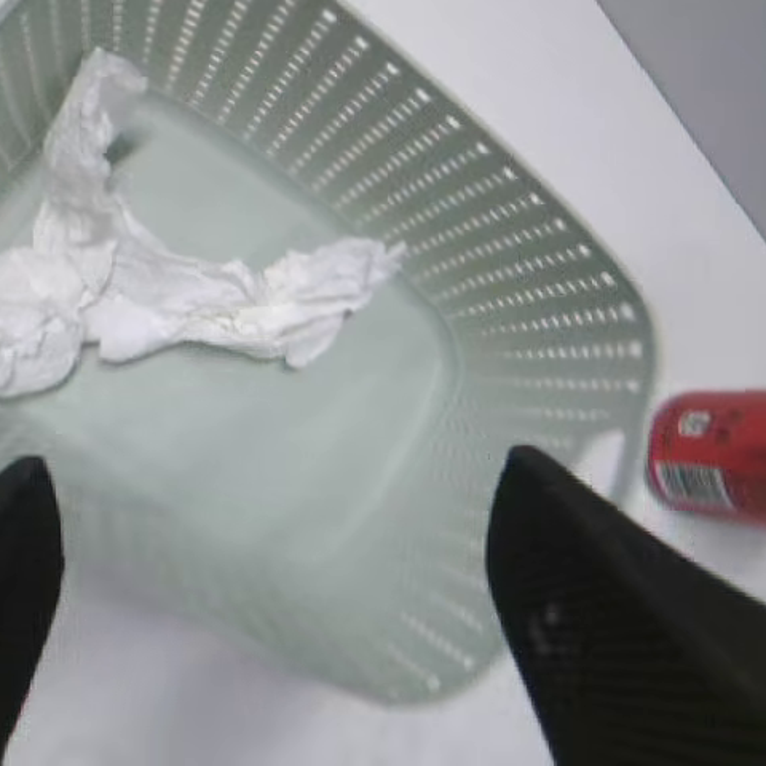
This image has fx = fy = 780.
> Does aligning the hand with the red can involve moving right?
Yes.
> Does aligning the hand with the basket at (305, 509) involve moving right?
Yes.
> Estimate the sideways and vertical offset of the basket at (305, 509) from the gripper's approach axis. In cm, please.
Right: 1.1 centimeters / down: 9.5 centimeters.
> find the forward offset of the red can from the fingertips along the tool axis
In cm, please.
Approximately 14.5 centimeters.
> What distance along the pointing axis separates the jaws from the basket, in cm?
Approximately 13.4 centimeters.
